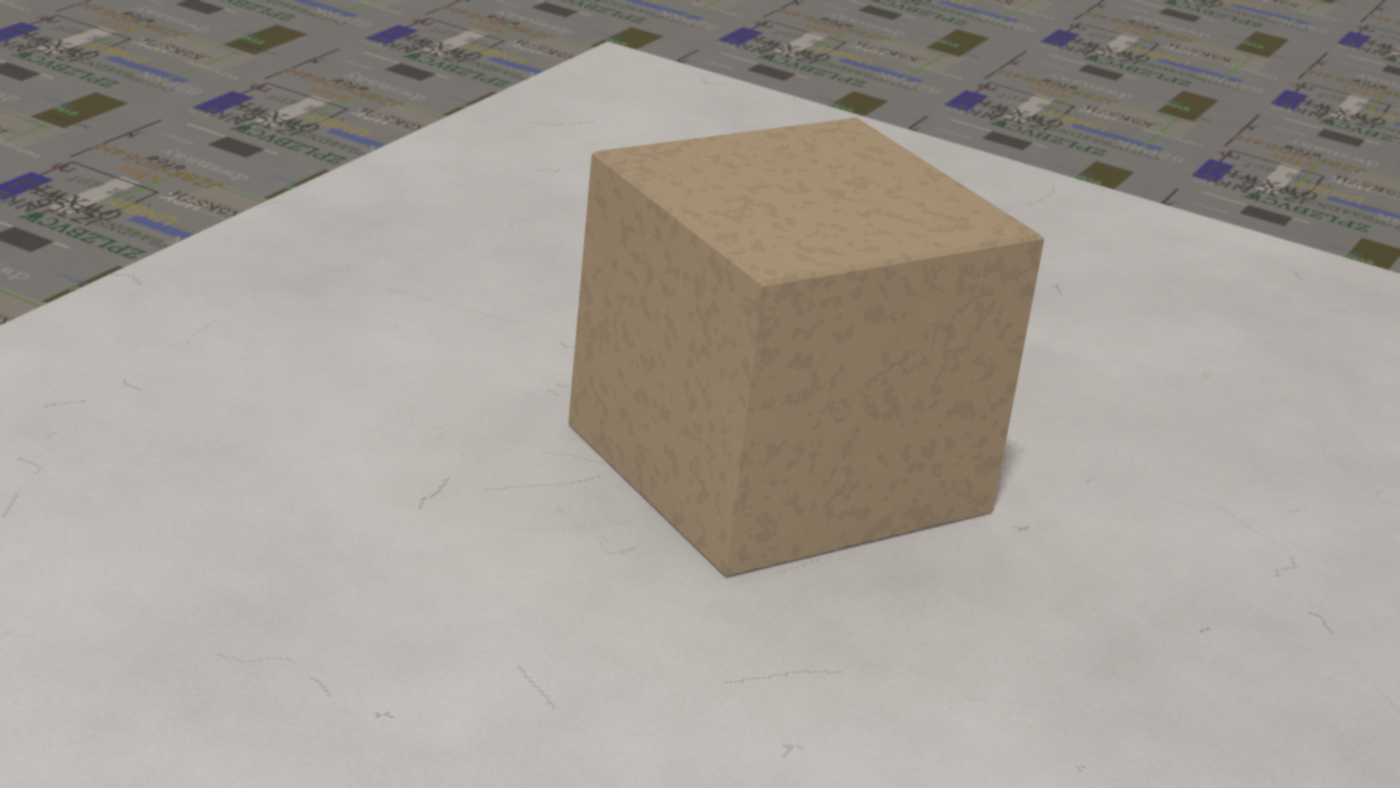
Question: ok so the surface at 336,93 and the box at 798,337, which one is further away from the camera in this shot
Answer: surface at 336,93

Question: ok so the surface at 722,549 and the surface at 1155,172, which one is further away from the camera in this shot
Answer: surface at 1155,172

Question: ok so the surface at 1012,429 and the surface at 790,344, which one is further away from the camera in this shot
Answer: surface at 1012,429

Question: Depth estimate for the surface at 961,247, please. Use inches.
Answer: 17.0

